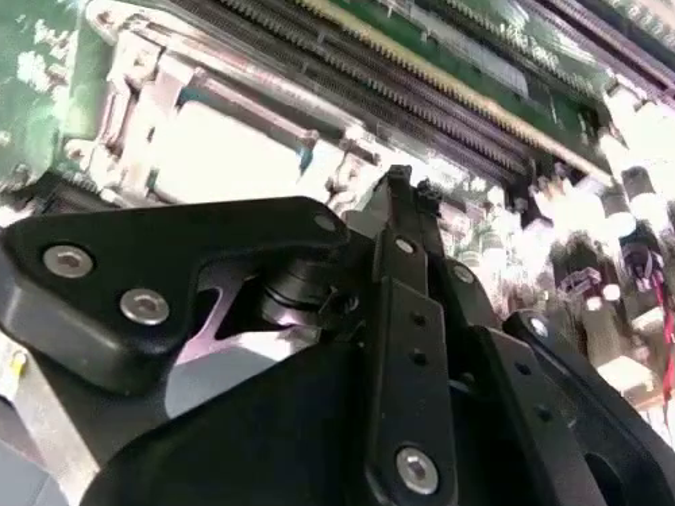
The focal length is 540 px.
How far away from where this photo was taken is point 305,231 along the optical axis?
0.106 meters

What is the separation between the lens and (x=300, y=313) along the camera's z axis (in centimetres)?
11.0

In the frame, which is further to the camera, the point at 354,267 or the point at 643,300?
the point at 643,300

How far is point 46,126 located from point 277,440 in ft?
0.521

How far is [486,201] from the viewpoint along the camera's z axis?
0.572 ft

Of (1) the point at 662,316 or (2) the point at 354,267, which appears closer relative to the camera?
(2) the point at 354,267

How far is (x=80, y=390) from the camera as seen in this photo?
0.071 metres

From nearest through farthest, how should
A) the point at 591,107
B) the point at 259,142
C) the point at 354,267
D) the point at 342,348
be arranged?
1. the point at 342,348
2. the point at 354,267
3. the point at 591,107
4. the point at 259,142

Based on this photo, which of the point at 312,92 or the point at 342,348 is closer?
the point at 342,348

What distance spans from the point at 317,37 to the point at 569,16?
0.202 feet

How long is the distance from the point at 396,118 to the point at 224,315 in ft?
0.270

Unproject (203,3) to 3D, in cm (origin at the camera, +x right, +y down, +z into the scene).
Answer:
(-3.5, -6.4, 13.7)

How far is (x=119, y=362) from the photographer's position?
2.70 inches

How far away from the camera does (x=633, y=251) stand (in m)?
0.167

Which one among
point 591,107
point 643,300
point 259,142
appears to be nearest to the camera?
point 591,107

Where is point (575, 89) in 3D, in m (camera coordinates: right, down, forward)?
(0.063, -0.043, 0.139)

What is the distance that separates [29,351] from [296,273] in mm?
47

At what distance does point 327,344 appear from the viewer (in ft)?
0.287

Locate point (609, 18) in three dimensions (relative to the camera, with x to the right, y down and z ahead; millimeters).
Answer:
(63, -54, 120)

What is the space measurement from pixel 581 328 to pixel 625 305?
2.0 centimetres

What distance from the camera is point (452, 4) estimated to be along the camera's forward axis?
0.128 m

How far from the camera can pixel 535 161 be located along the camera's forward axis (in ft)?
0.502

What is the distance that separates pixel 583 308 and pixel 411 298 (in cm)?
13.7
